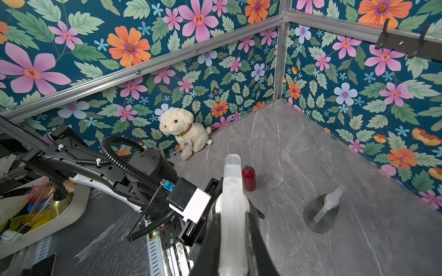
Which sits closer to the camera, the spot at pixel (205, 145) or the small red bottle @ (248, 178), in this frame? The small red bottle @ (248, 178)
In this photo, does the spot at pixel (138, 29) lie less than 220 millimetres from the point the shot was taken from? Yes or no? No
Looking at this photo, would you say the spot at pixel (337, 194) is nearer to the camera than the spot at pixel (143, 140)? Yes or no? Yes
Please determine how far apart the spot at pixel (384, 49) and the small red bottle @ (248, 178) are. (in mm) ~539 millimetres
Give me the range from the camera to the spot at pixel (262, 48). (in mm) ~734 millimetres
